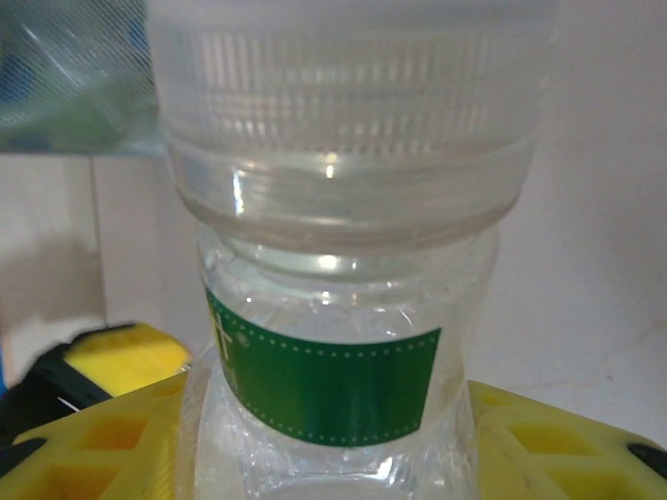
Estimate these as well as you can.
[request] From the camera's point of view, is point x=73, y=108 or point x=539, y=268 farther away?
[reply] point x=73, y=108
[request] Estimate the camera's range to point x=83, y=446. In centimetres, please.
[reply] approximately 6.3 centimetres
[request] How far is point x=84, y=433 from where the picture was taken? In centimetres, please.
[reply] approximately 6.6 centimetres
[request] Say the depth of point x=189, y=460. In centimetres, please.
[reply] approximately 6.8 centimetres
[request] Estimate how far from the lens point x=94, y=392 is. In centimetres, please.
[reply] approximately 22.3 centimetres
[request] I want to know how far point x=98, y=85 is from the camera. In centimetres, please.
[reply] approximately 28.2 centimetres
